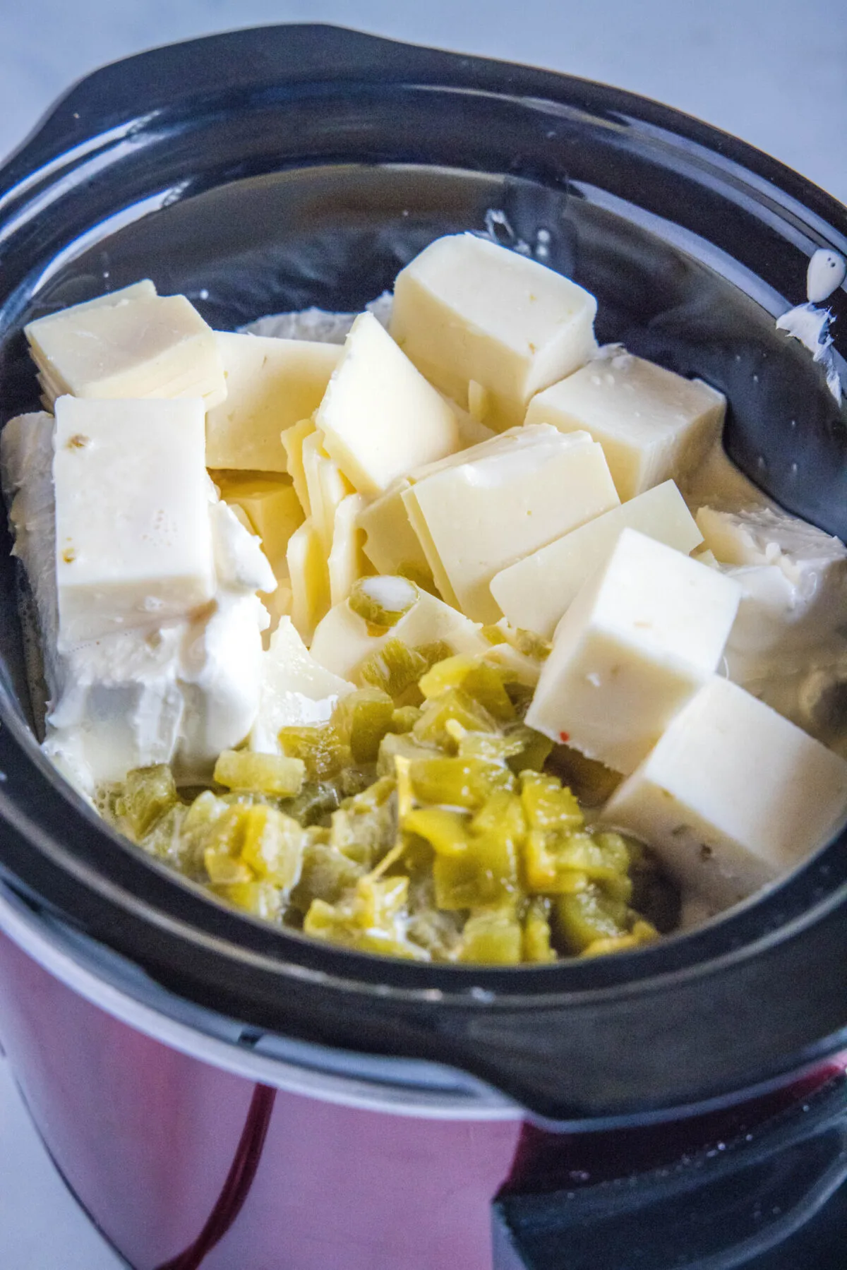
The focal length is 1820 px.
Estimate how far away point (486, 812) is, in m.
0.311
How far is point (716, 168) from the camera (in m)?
0.401
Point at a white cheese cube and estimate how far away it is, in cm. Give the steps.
Location: (130, 513)
Edges: (125, 627), (135, 402)
Span in the image = sqrt((135 - 125)^2 + (627 - 402)^2) = 225 px
Actual span ≈ 4.2 cm
Distance = focal length * actual span / span in the image = 1820 * 4.2 / 225 = 34.0 cm
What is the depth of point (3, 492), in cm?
37.2
